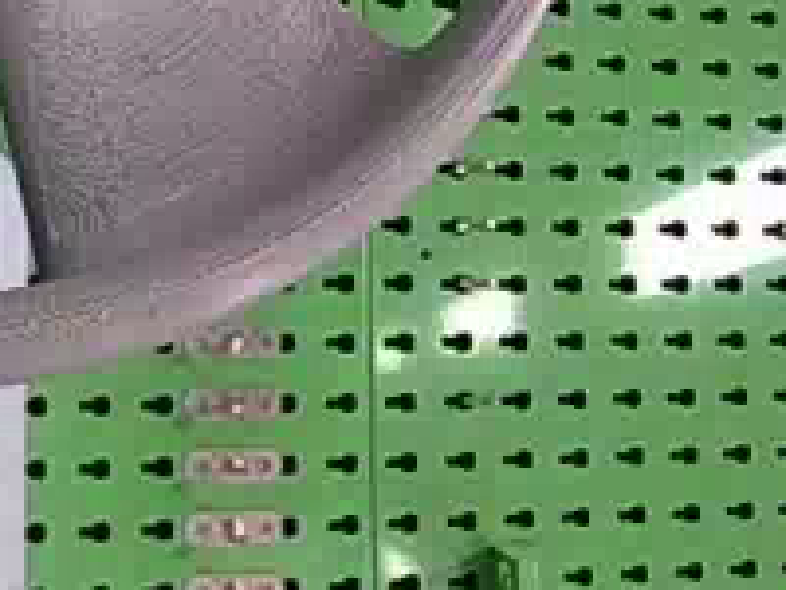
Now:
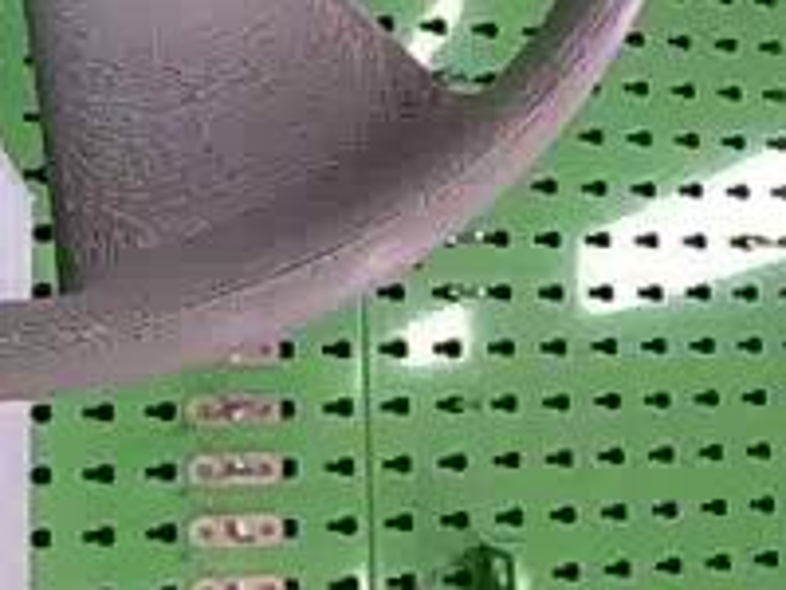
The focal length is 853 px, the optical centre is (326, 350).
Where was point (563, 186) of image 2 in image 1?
[583, 171]
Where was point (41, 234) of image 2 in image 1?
[37, 223]
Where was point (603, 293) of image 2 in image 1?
[624, 284]
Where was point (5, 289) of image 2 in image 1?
[0, 285]
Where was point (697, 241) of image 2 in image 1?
[728, 230]
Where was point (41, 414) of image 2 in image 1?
[36, 408]
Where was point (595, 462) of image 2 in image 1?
[612, 462]
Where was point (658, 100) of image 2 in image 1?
[689, 78]
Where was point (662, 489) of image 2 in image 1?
[684, 491]
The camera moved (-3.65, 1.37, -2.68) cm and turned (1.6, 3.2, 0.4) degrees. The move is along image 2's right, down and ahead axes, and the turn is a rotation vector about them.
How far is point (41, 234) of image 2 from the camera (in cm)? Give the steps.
Same point in image 1: (37, 223)
Lens distortion: small
Corrected for the turn = (37, 223) rotated by (-1.6, -3.2, -0.4) degrees = (-17, 247)
Parallax in x = -17 - 41 = -58 px
Pixels from centre = -17 - 326 = -343 px
Depth = (focal length · move right - pixels from centre · move ahead) / parallax = (853 · (-3.65) - (-343) · (-2.68)) / (-58) = (-3113.45 - 919.24) / (-58) = -4032.69 / (-58) = 69.5 cm
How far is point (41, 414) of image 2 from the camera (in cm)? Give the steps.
Same point in image 1: (36, 408)
Lens distortion: small
Corrected for the turn = (36, 408) rotated by (-1.6, -3.2, -0.4) degrees = (-18, 436)
Parallax in x = -18 - 41 = -59 px
Pixels from centre = -18 - 326 = -344 px
Depth = (focal length · move right - pixels from centre · move ahead) / parallax = (853 · (-3.65) - (-344) · (-2.68)) / (-59) = (-3113.45 - 921.92) / (-59) = -4035.37 / (-59) = 68.4 cm
